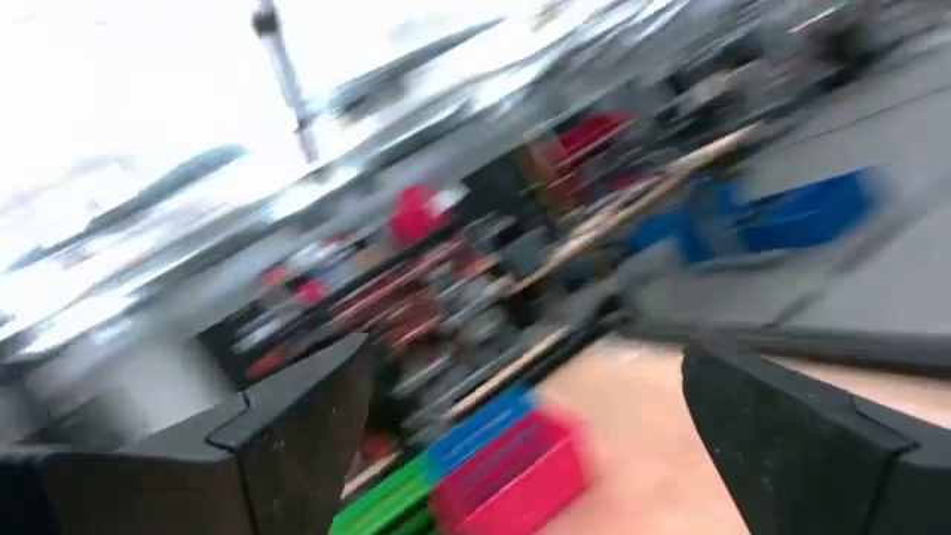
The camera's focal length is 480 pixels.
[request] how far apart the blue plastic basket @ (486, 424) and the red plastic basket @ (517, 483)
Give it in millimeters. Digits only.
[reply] 172
